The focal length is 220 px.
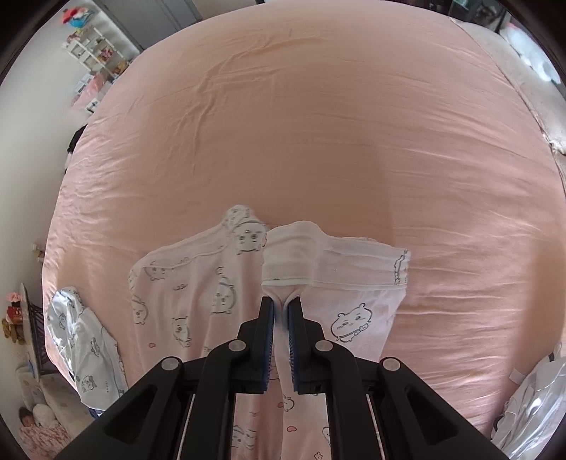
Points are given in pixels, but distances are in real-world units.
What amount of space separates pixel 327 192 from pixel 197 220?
19.2 centimetres

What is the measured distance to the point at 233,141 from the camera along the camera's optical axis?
0.322m

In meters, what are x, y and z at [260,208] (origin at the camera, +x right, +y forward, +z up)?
(-0.030, 0.288, 0.051)

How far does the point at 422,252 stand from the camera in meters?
0.222

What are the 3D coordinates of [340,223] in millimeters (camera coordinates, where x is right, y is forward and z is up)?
(68, 256, 28)

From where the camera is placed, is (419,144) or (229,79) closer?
(419,144)

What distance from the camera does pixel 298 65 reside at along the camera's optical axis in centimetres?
32.1

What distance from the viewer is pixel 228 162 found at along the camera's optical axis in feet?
1.036

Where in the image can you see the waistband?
[293,258]

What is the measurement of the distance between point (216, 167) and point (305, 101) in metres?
0.182

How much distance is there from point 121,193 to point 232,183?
30.8 cm

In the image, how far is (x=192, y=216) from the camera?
1.042 feet

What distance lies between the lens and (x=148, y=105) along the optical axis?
44.4 cm

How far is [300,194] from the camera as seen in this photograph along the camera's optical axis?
276 millimetres

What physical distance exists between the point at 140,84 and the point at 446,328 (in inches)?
41.86

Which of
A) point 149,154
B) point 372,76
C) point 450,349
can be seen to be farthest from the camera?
point 149,154

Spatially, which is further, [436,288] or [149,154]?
[149,154]

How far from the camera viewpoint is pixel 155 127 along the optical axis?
0.401 meters
